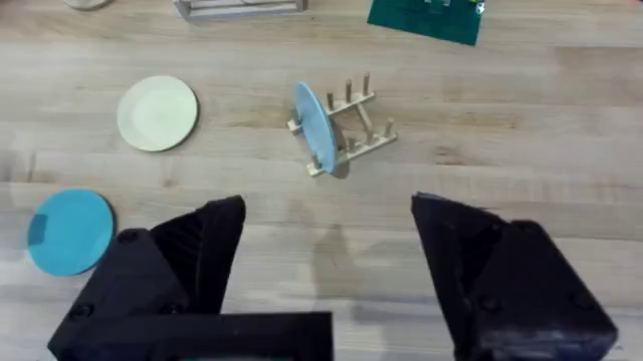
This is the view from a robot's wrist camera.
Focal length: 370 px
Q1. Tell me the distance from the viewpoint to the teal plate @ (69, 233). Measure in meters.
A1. Around 0.490 m

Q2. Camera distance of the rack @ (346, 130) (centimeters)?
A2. Around 51.1 cm

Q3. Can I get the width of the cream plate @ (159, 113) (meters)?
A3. Around 0.120 m

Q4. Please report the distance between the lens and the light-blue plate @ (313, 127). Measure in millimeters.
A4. Around 458 mm

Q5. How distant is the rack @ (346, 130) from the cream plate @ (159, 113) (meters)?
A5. Around 0.268 m

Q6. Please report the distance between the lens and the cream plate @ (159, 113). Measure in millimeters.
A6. Around 525 mm

